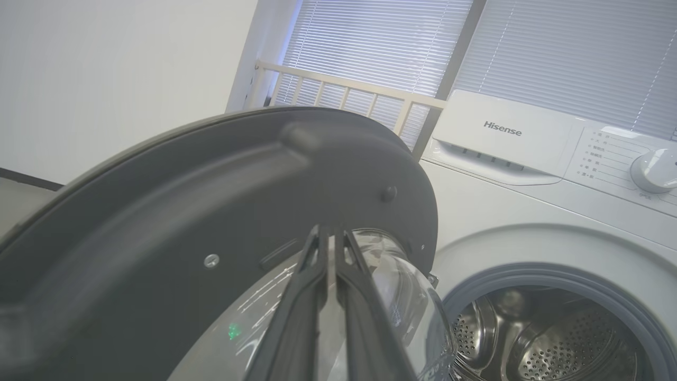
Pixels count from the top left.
Q1. Can you estimate how far the spot at (518, 309) is from the spot at (585, 297), in centimeters?
A1. 8.8

Q2. When you look at this picture and think about how far things are from the camera, which would you say is nearer, the spot at (514, 314) or the spot at (609, 280)?
A2. spot at (609, 280)

Q3. Along the viewing direction, how far away is the spot at (619, 197), in centimeters?
A3. 30.5

Q4. Camera distance of the spot at (570, 278), in centimeters?
A4. 33.1

